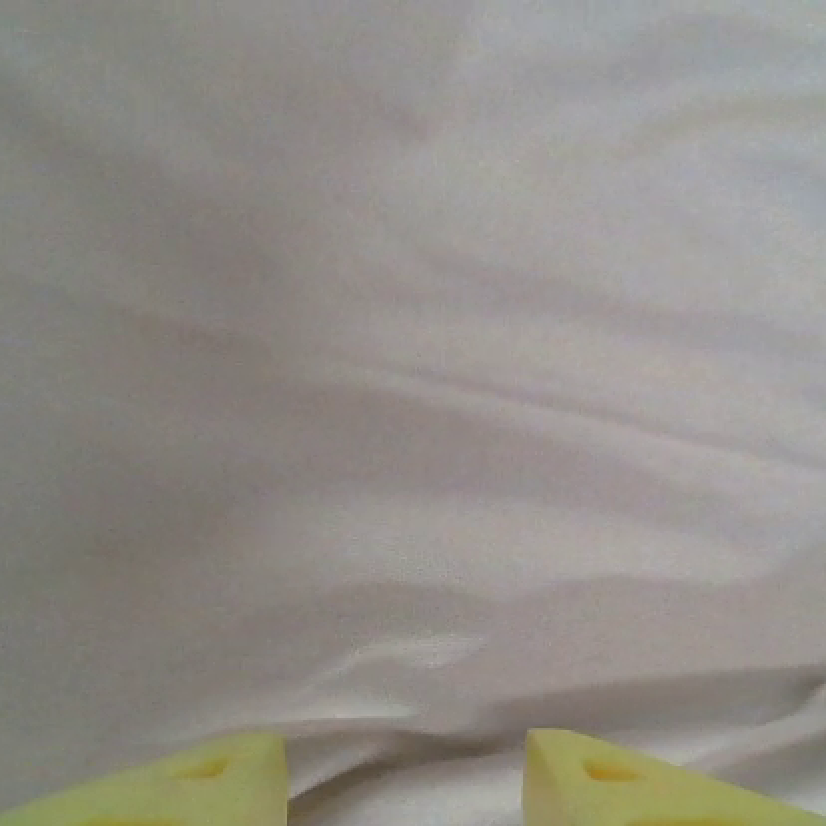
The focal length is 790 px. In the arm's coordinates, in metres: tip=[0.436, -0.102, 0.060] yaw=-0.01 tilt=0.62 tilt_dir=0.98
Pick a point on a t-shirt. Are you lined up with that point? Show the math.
T-shirt: at (344, 400)
Going straight down, the gripper lands at: (307, 697)
Offset right in the picture ~ 0.006 m
Offset up in the picture ~ 0.052 m
Picture right, in the arm's axes = (cos(yaw), sin(yaw)) = (cos(-0.01), sin(-0.01)) = (1.000, -0.010)
Picture up, in the arm's axes = (-sin(yaw), cos(yaw)) = (0.010, 1.000)
Move = offset right * picture right + offset up * picture up = 0.006 * (1.000, -0.010) + 0.052 * (0.010, 1.000) = (0.007, 0.052) m
New position = tip + move = (0.436, -0.102) + (0.007, 0.052) = (0.443, -0.050) m
Distance to move = sqrt(0.007**2 + 0.052**2) = 0.052 m
Lined up (within 0.02 m)? 0.052 >= 0.02, so no
